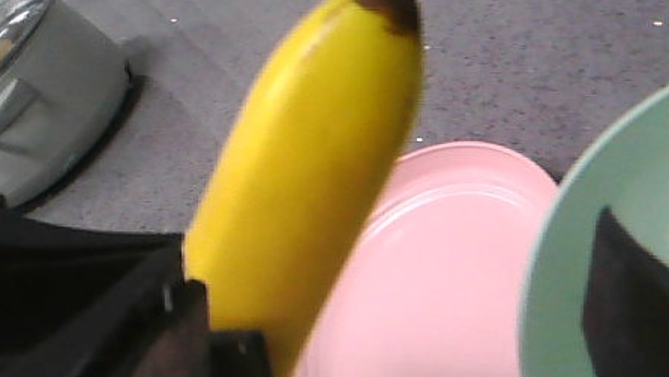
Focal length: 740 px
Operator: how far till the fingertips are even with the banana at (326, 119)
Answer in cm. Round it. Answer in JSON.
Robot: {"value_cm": 5}
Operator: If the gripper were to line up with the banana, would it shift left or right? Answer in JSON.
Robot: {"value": "left"}
